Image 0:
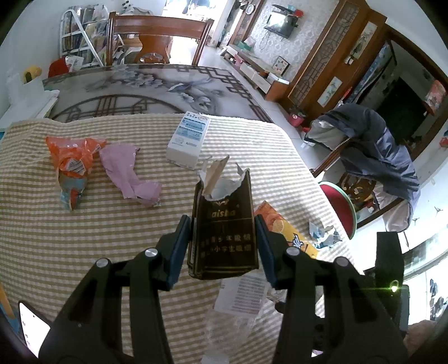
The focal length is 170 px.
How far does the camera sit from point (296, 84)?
around 2201 millimeters
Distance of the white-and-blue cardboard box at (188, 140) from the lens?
around 270 millimeters
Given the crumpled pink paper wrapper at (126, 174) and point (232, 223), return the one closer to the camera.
point (232, 223)
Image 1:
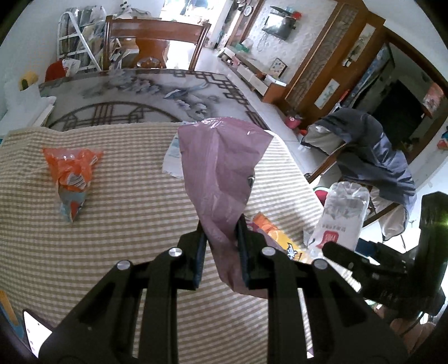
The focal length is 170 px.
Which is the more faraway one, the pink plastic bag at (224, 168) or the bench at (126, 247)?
the bench
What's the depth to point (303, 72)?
around 2010 millimeters
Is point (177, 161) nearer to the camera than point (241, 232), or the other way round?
point (241, 232)
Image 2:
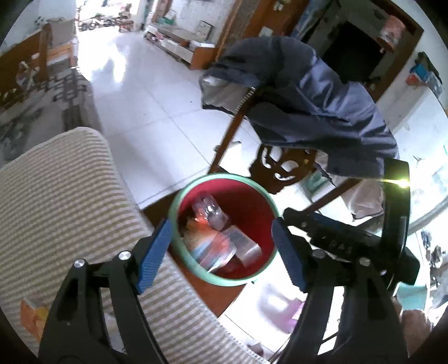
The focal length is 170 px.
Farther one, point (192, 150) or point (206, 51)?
point (206, 51)
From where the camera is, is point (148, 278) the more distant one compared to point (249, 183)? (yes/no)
no
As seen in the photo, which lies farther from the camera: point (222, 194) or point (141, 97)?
point (141, 97)
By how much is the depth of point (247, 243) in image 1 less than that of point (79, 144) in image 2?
135 millimeters
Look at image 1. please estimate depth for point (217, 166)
around 100 millimeters
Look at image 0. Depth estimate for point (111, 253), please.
around 166 millimeters
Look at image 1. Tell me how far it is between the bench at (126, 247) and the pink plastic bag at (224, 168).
around 188 millimeters
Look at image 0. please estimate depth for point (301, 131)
around 2188 millimeters
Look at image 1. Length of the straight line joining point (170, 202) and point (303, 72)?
around 2666 millimeters
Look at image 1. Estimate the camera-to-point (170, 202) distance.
around 255 millimeters
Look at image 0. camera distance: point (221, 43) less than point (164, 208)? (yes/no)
no
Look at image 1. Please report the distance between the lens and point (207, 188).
around 98 millimeters
